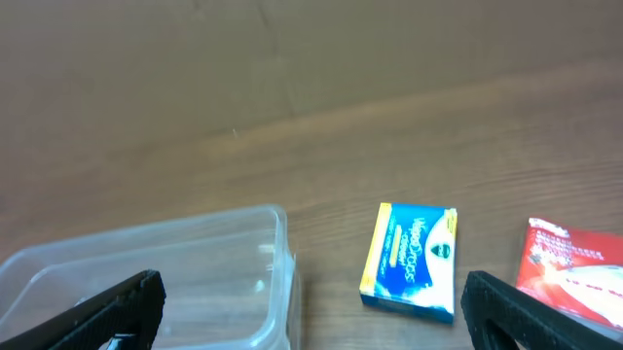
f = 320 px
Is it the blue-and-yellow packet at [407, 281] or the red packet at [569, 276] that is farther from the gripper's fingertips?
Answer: The red packet.
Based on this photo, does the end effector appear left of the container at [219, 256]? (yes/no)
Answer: No.
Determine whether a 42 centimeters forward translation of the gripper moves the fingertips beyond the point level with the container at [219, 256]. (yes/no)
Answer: Yes.
